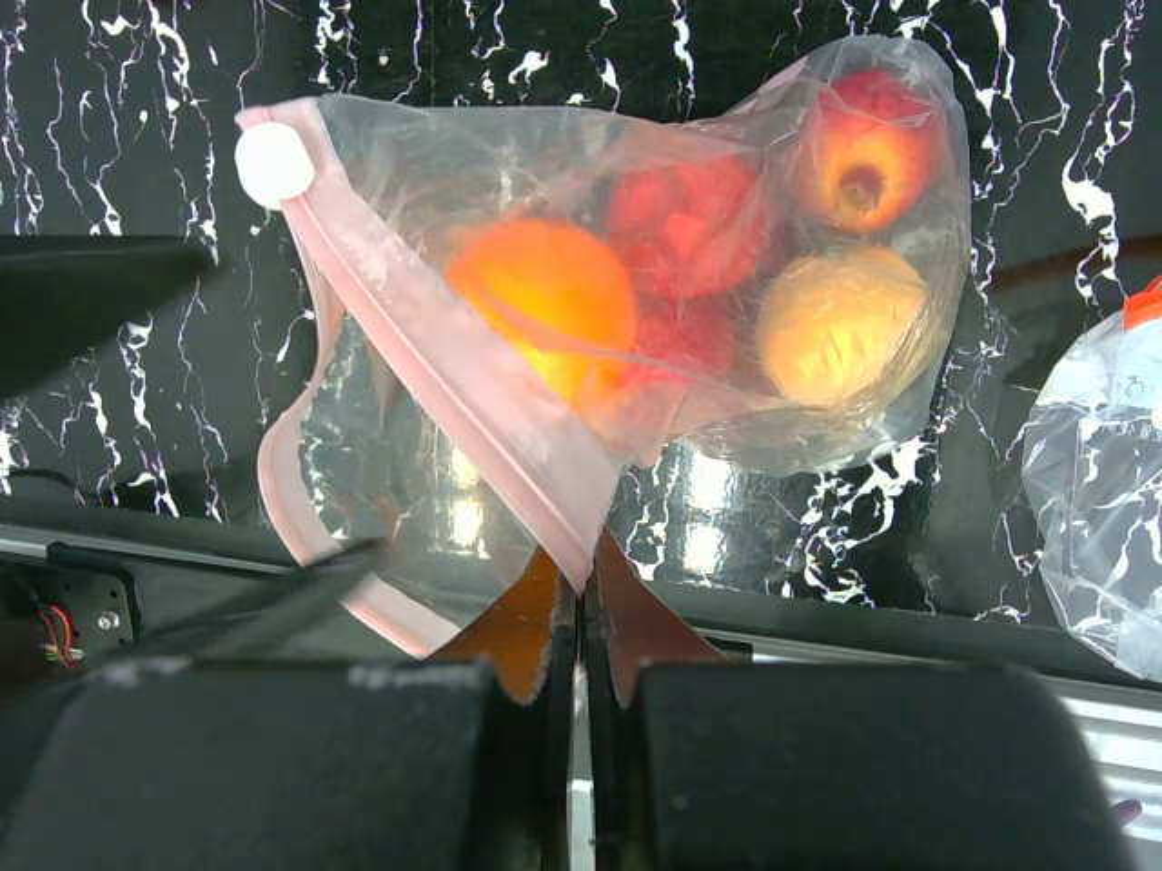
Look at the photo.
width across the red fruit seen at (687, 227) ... 7.7 centimeters.
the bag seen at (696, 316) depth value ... 35.0 centimeters.
